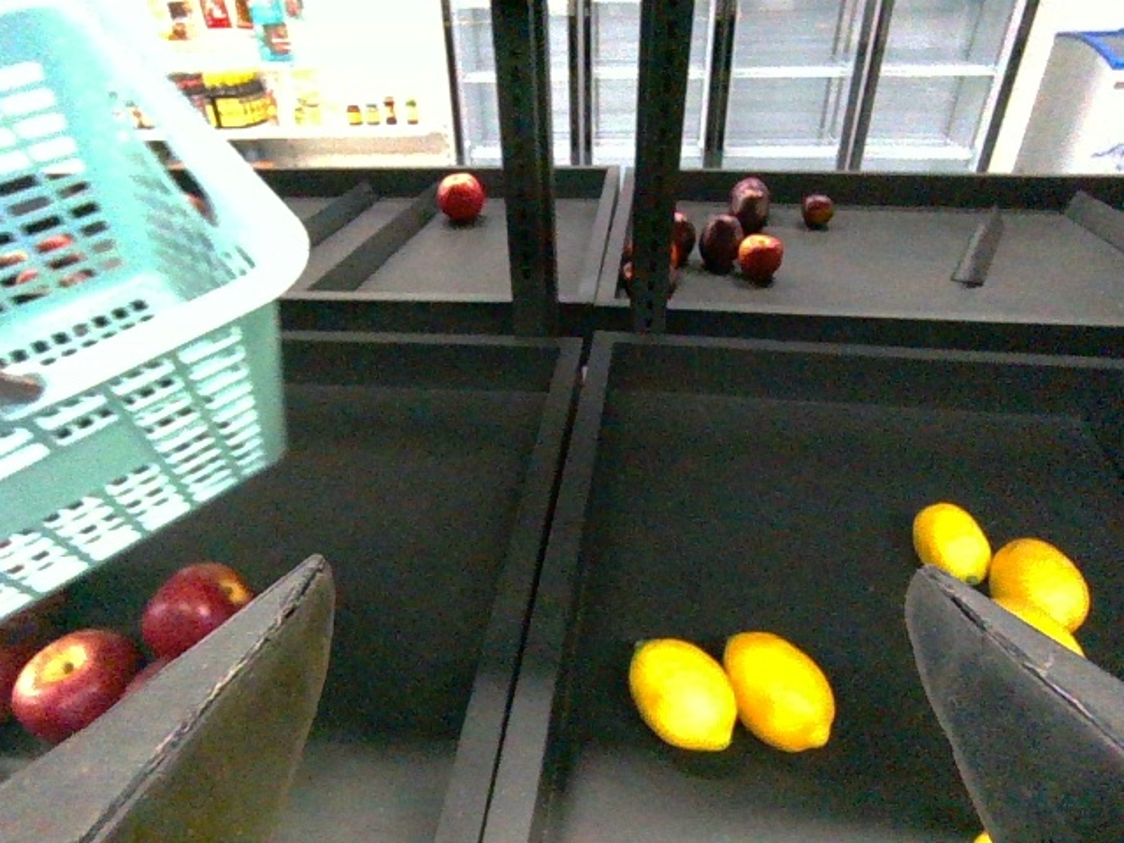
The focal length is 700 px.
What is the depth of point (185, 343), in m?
0.321
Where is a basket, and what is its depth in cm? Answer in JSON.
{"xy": [172, 367], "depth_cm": 33.4}
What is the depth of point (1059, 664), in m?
0.077
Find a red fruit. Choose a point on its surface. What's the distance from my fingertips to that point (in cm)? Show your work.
Where the fingertips would meet: pixel (617, 587), depth ≈ 10.0 cm
Red fruit: pixel (462, 194), depth ≈ 148.5 cm
Ahead = object depth - fingertip depth = 148.5 - 10.0 = 138.5 cm
Right of the fingertips ≈ -22.0 cm
Down from the fingertips ≈ -52.4 cm
Distance = √(ahead² + right² + down²) = √(138.5² + (-22.0)² + (-52.4)²) = 149.7 cm
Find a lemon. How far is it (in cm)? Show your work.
Pixel: (785, 701)
Edge pixels: (765, 633), (800, 751)
Apparent size = √((800 - 765)² + (751 - 633)²) = 123 px
Real size ≈ 8.3 cm
Distance = focal length × real size / apparent size = 700 × 8.3 / 123 = 47.2 cm
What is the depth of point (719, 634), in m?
0.581
